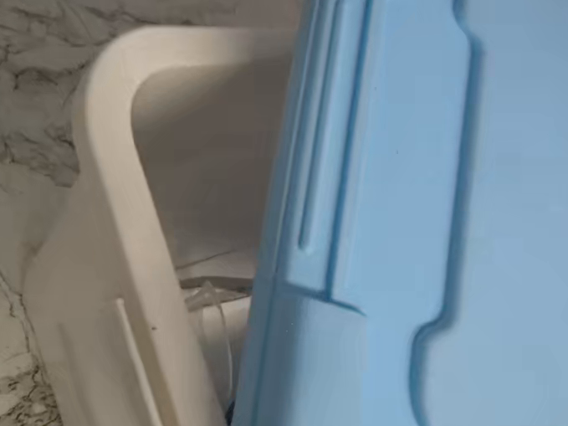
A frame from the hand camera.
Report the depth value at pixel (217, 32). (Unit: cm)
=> 19.0 cm
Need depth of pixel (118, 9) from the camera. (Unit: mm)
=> 381 mm
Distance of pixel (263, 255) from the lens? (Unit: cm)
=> 14.3 cm
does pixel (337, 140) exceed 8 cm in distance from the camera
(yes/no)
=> yes
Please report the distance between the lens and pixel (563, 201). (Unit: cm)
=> 17.7 cm
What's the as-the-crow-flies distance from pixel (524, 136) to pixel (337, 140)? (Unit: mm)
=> 65 mm
